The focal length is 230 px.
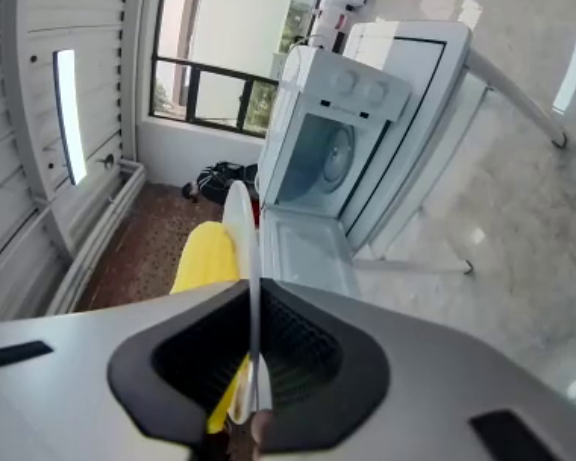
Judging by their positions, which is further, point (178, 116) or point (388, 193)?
point (178, 116)

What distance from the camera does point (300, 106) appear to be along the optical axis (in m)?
0.464

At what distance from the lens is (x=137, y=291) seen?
247.1 centimetres

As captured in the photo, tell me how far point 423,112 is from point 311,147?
1.364ft

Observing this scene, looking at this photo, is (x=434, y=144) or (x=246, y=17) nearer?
(x=434, y=144)

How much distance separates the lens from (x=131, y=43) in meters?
1.886

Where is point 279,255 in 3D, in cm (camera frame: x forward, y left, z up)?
(57.3, 2.0, -6.2)

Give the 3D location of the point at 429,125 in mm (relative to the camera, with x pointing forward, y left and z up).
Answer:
(415, -306, 204)

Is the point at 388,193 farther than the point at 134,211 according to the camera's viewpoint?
No

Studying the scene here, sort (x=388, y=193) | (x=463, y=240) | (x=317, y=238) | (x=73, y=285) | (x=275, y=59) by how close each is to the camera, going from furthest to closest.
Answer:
(x=275, y=59), (x=73, y=285), (x=463, y=240), (x=317, y=238), (x=388, y=193)

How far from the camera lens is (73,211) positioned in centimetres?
214.3

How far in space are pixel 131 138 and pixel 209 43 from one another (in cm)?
194.3

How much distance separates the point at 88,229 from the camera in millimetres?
2607

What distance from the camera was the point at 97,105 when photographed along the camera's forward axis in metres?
1.956

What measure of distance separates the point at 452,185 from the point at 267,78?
2.891 metres

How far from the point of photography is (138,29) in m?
1.819

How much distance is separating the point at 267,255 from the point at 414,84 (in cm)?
53.6

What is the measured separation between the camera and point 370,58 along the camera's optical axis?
58.8 cm

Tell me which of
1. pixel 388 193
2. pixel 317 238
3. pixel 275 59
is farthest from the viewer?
pixel 275 59

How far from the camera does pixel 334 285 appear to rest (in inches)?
22.32

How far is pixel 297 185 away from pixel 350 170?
22.3 cm

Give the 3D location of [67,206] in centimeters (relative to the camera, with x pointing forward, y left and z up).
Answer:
(199.9, 255.5, 11.9)

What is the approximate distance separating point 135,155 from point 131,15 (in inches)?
86.24
